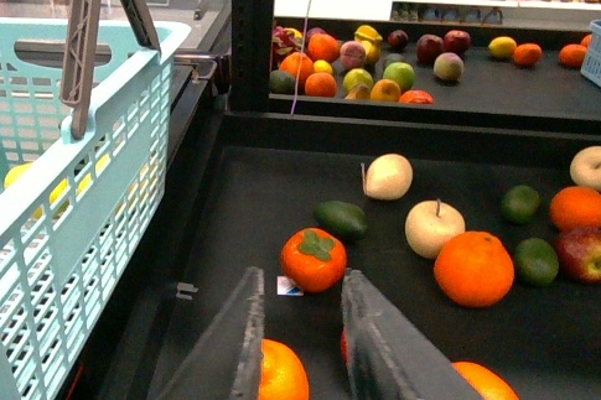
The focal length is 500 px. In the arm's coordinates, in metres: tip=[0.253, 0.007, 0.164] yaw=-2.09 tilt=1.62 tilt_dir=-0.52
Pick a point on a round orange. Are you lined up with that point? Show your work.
Round orange: at (276, 386)
Where the gripper would land if it went straight down: below the picture
Offset right in the picture ≈ 0.021 m
Offset up in the picture ≈ 0.246 m
Picture right, in the arm's axes = (cos(yaw), sin(yaw)) = (cos(-2.09), sin(-2.09)) = (-0.496, -0.868)
Picture up, in the arm's axes = (-sin(yaw), cos(yaw)) = (0.868, -0.496)
Move = offset right * picture right + offset up * picture up = 0.021 * (-0.496, -0.868) + 0.246 * (0.868, -0.496) = (0.203, -0.140) m
Target = tip + move = (0.253, 0.007) + (0.203, -0.140) = (0.456, -0.133) m
Length of the move = sqrt(0.203^2 + (-0.140)^2) = 0.247 m
Lined up (within 0.02 m)? 0.247 >= 0.02, so no
